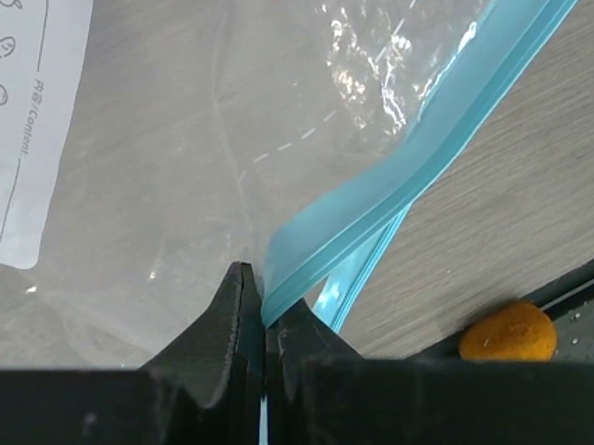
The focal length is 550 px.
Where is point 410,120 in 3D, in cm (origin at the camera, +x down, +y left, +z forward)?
(-5.4, -6.0, 29.4)

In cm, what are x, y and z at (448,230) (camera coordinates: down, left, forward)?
(0.5, -9.4, 34.6)

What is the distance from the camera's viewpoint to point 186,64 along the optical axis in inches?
9.51

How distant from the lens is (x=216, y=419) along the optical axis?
0.150 feet

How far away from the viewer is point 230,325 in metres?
0.10

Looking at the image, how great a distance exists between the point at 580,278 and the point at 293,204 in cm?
25.8

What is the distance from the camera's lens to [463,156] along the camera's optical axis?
323 mm

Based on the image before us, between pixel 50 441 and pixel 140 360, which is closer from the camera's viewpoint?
pixel 50 441

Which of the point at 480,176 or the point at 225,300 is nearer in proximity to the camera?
the point at 225,300

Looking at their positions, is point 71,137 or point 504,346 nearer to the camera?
point 71,137

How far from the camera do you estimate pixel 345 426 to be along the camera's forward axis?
3.3 centimetres

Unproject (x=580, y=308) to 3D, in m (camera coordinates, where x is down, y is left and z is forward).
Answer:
(0.067, -0.221, 0.436)

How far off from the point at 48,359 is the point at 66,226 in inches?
3.13

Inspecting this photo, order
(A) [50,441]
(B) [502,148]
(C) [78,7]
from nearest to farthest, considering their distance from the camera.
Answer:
1. (A) [50,441]
2. (C) [78,7]
3. (B) [502,148]

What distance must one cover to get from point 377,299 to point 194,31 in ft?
0.66

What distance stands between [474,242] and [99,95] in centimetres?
24.6

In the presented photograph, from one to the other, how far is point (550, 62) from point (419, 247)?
0.427 ft

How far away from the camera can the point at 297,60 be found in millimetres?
258

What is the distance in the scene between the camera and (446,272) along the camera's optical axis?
364 millimetres

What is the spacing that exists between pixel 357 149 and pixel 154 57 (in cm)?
11.4

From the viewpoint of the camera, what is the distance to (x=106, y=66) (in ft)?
0.76

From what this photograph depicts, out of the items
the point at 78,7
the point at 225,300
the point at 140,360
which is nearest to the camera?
the point at 225,300

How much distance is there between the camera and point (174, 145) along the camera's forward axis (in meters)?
0.26
